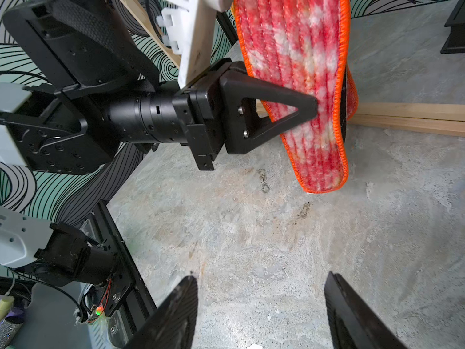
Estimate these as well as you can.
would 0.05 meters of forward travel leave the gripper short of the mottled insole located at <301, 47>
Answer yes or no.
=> yes
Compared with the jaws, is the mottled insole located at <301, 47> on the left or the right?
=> My answer: right.
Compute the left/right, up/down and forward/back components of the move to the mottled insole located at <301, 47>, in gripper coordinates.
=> Move 0.030 meters to the right, 0.102 meters up and 0.111 meters forward.
